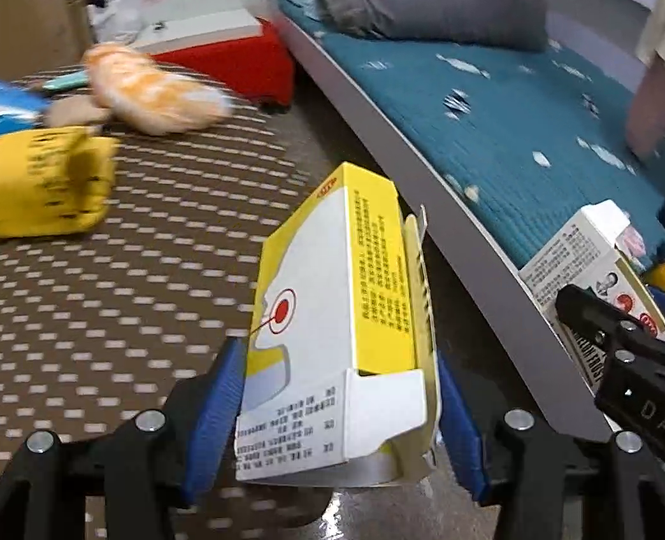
What's the camera's distance to the yellow-and-white carton at (342,323)? In millimetres, please. Number only.
Answer:
96
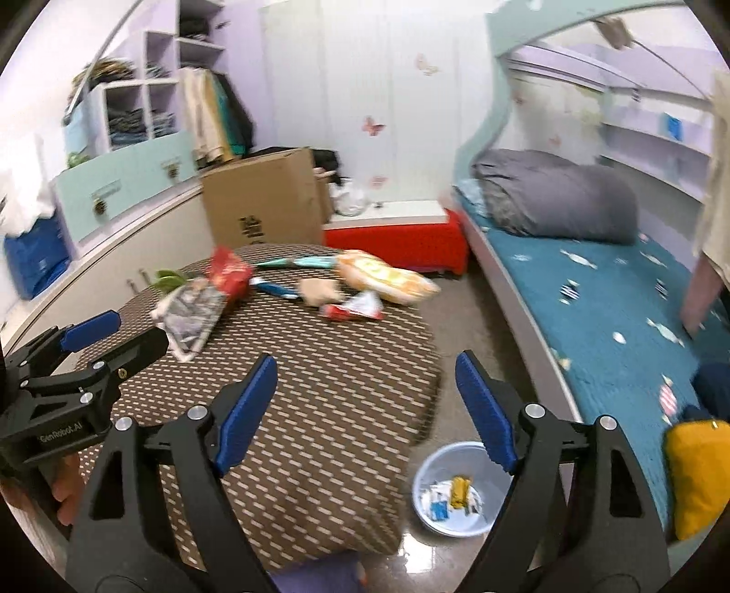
What's the camera's distance to the basin at (456,507)? In millimetres, please. Number only.
Answer:
579
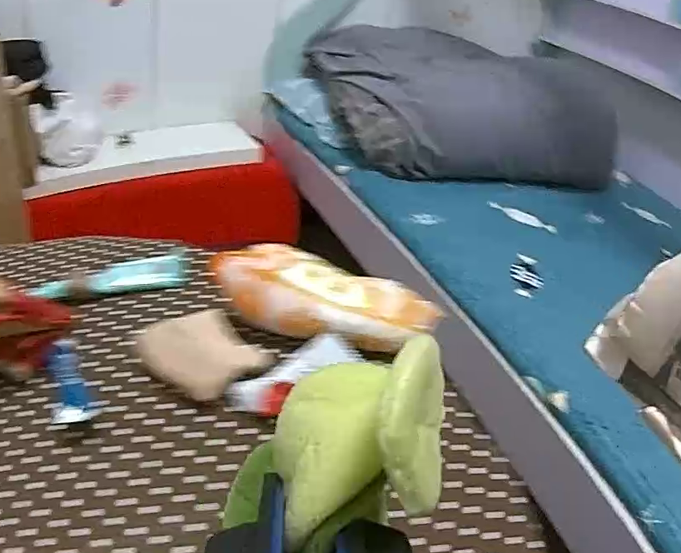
What's the camera's distance to the spot at (652,286)? In millimetres, please. Number only.
Answer:
192
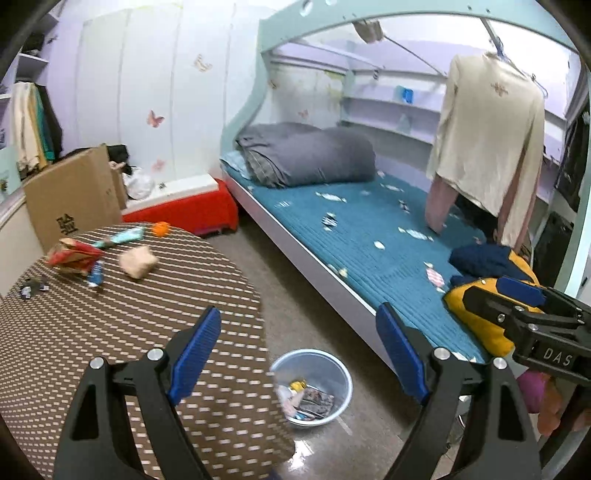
What's the camera's distance to the crumpled tan paper at (139,261)? In millimetres, please. Number only.
Answer:
249
